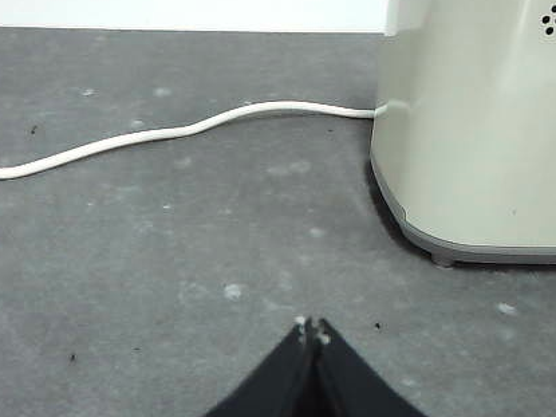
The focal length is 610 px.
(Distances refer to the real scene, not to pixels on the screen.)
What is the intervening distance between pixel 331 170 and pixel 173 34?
0.355m

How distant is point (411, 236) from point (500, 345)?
0.261 ft

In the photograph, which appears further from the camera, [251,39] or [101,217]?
[251,39]

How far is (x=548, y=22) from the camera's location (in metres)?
0.262

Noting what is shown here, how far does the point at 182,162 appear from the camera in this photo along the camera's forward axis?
0.451m

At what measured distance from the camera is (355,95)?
57.3cm

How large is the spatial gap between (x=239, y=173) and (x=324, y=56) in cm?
27.8

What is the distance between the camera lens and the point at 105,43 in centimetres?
67.6

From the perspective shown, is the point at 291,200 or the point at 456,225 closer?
the point at 456,225

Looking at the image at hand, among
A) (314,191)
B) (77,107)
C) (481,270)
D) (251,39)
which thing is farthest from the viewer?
(251,39)

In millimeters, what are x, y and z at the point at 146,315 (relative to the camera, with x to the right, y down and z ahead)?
(-66, 54, 311)

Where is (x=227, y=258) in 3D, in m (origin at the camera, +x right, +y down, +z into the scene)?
(-0.029, 0.029, 0.354)

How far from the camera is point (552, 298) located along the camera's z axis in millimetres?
327

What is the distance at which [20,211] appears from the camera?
0.392 metres

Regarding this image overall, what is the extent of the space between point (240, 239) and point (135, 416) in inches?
5.34

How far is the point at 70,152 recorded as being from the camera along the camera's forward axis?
450 millimetres

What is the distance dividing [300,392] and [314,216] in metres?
0.291

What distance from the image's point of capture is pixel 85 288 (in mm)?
328

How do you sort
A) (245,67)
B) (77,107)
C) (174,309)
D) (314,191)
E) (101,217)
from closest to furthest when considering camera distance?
(174,309), (101,217), (314,191), (77,107), (245,67)

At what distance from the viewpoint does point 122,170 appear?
43.9 cm

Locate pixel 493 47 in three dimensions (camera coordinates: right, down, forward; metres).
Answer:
(0.098, -0.073, 0.272)

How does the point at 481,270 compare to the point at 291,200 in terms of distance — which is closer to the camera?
the point at 481,270

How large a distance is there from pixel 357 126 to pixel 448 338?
0.830 feet
